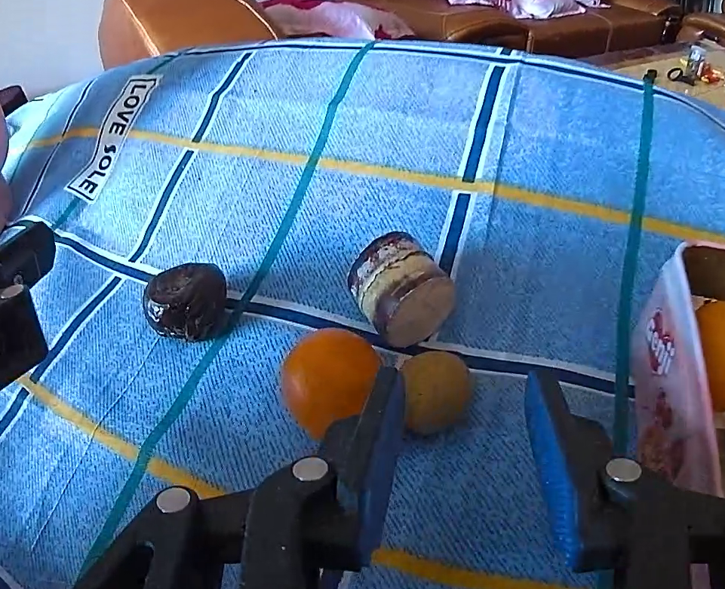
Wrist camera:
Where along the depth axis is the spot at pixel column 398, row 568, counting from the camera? 4.6 inches
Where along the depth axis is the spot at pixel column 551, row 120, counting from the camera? 7.6 inches
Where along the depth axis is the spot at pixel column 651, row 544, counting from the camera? 1.9 inches
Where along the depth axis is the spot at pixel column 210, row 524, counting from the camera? 2.7 inches
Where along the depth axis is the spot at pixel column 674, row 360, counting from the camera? 4.4 inches
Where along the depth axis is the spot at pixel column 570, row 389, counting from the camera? 5.8 inches
